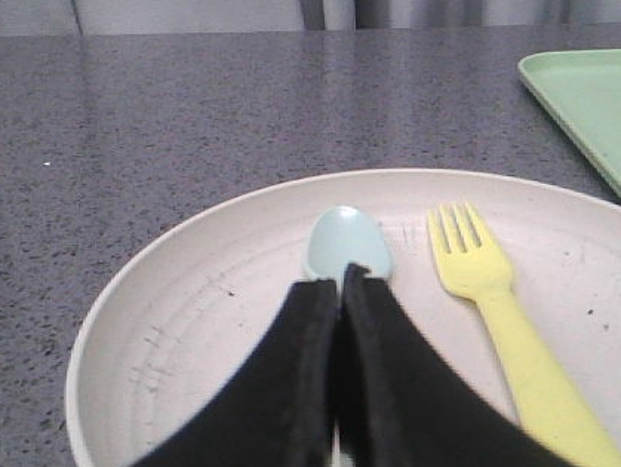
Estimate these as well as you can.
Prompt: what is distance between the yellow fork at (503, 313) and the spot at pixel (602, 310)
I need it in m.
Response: About 0.037 metres

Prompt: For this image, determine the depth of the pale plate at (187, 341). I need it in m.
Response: About 0.246 metres

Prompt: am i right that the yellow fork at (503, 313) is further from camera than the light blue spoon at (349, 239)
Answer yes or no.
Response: No

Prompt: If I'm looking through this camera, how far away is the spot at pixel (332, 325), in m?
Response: About 0.109 metres

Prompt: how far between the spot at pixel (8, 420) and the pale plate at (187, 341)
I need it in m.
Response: About 0.056 metres

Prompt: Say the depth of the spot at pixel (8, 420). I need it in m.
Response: About 0.227 metres

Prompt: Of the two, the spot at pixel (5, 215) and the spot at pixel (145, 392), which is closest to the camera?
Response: The spot at pixel (145, 392)

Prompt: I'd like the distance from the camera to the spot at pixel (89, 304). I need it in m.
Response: About 0.277 metres

